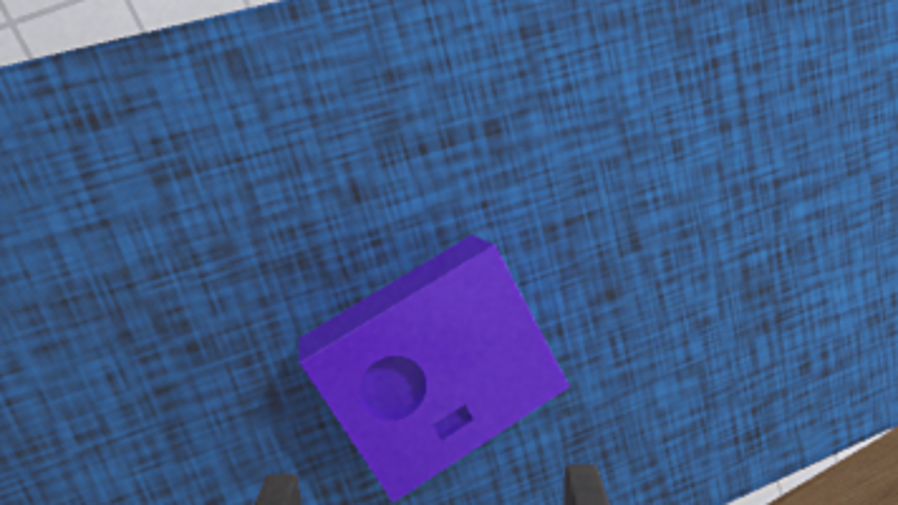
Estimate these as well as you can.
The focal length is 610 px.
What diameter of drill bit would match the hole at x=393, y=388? About 0.02 m
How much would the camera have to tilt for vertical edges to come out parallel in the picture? About 73°
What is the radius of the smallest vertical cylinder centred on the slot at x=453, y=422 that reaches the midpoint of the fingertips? About 0.02 m
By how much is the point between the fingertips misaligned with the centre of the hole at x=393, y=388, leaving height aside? About 0.01 m
